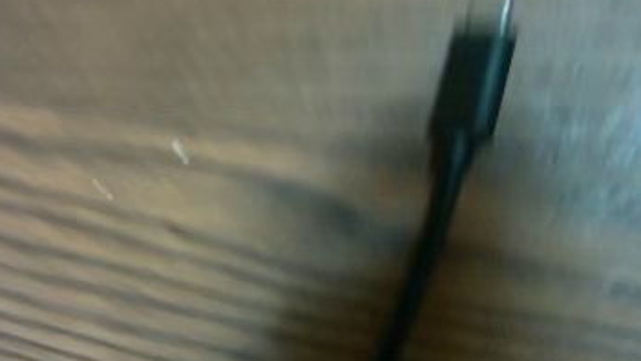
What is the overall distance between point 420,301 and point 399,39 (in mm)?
51

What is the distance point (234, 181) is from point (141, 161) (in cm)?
2.1

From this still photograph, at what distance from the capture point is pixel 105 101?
5.15 inches

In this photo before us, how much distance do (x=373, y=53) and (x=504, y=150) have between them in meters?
0.031

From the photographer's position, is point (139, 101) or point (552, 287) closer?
point (552, 287)

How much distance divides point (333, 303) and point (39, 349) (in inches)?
2.63

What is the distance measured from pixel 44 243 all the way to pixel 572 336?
11.0 centimetres

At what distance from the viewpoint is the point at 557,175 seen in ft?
0.346

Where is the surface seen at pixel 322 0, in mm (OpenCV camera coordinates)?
(1, -36, 119)

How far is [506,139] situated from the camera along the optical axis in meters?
0.108

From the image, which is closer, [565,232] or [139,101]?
[565,232]

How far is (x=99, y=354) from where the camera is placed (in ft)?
0.419

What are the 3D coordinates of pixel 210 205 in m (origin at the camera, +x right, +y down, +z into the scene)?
(-0.022, 0.005, 0.123)

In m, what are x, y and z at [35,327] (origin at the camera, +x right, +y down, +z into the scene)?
(-0.062, 0.032, 0.132)

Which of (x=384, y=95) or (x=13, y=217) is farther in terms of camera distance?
(x=13, y=217)

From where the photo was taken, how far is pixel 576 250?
0.104m

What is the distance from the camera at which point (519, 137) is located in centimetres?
10.8

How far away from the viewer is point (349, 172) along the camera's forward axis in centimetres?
11.6

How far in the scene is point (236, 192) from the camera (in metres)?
0.122

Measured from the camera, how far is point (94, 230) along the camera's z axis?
13.0 cm

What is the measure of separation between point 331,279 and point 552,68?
58 millimetres
